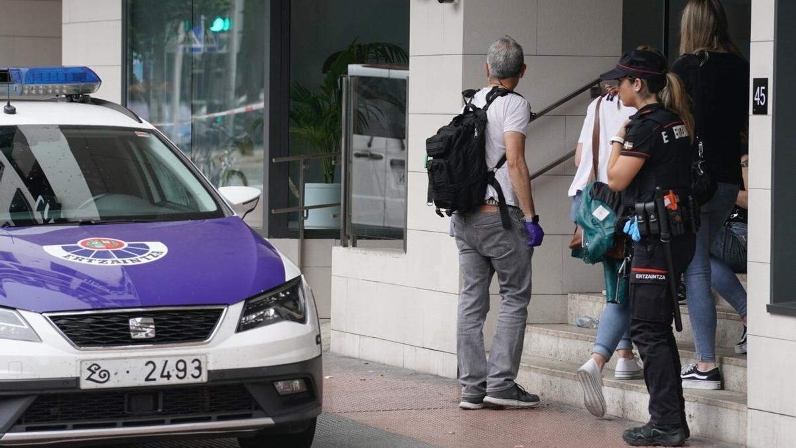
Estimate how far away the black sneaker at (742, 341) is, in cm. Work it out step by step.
Edge pixels: (744, 325), (743, 354)
Actual size across the view ≈ 16.3 cm
Size in pixels = √((744 − 743)² + (354 − 325)²) = 29 px
Focal length ≈ 2220 px
Distance from the camera = focal length × actual size / size in pixels = 2220 × 16.3 / 29 = 1247.8 cm
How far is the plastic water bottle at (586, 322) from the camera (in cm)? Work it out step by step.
Edge pixels: (575, 320), (598, 323)
Actual size across the view ≈ 15.2 cm
Size in pixels = √((598 − 575)² + (323 − 320)²) = 23 px
Distance from the camera = focal length × actual size / size in pixels = 2220 × 15.2 / 23 = 1467.1 cm
